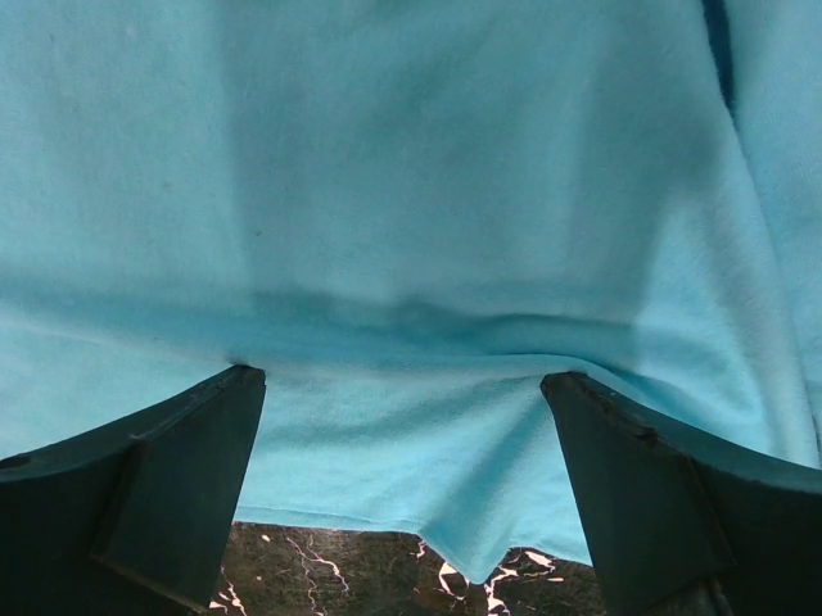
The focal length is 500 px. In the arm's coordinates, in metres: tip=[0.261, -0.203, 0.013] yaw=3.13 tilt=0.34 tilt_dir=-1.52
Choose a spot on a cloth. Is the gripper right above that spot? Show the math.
Cloth: pixel (409, 208)
Where the gripper would land: (406, 377)
Offset right in the image ≈ 0.000 m
Offset up in the image ≈ 0.051 m
Image right, in the arm's axes = (cos(yaw), sin(yaw)) = (cos(3.13), sin(3.13)) = (-1.000, 0.012)
Image up, in the arm's axes = (-sin(yaw), cos(yaw)) = (-0.012, -1.000)
Move = offset right × image right + offset up × image up = 0.000 × (-1.000, 0.012) + 0.051 × (-0.012, -1.000) = (-0.001, -0.051) m
Goal = tip + move = (0.261, -0.203) + (-0.001, -0.051) = (0.260, -0.254) m
Distance to move = √((-0.001)² + (-0.051)²) = 0.051 m
Lined up (within 0.02 m)? 0.051 ≥ 0.02, so no
